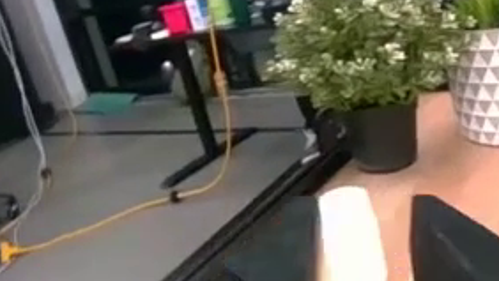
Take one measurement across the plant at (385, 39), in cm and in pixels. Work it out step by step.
True size ~ 17.6 cm
Edges: (279, 16), (457, 55)
Apparent size = sqrt((457 - 279)**2 + (55 - 16)**2) = 182 px
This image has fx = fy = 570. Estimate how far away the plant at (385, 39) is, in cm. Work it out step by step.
Depth = focal length * true size / apparent size = 570 * 17.6 / 182 = 55.1 cm
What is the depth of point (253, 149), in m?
3.563
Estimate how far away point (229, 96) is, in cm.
430.0
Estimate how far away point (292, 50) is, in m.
0.554
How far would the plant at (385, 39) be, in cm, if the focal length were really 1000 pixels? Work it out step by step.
Depth = focal length * true size / apparent size = 1000 * 17.6 / 182 = 96.7 cm
